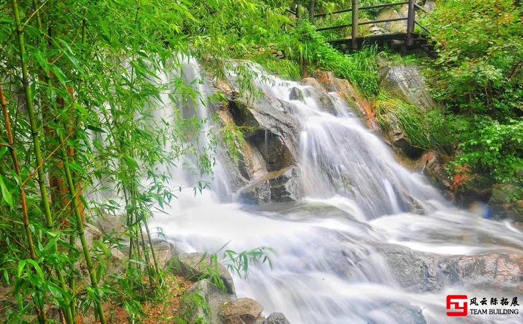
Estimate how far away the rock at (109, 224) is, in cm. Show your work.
Edge pixels: (96, 220), (125, 229)
Actual span ≈ 30.2 cm
Span in pixels = √((125 - 96)² + (229 - 220)²) = 30 px
Focal length ≈ 370 px
Distance = focal length × actual span / span in pixels = 370 × 30.2 / 30 = 372.5 cm
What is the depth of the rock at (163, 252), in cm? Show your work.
Edge pixels: (156, 239), (163, 269)
Actual span ≈ 28.8 cm
Span in pixels = √((163 - 156)² + (269 - 239)²) = 31 px
Distance = focal length × actual span / span in pixels = 370 × 28.8 / 31 = 343.7 cm
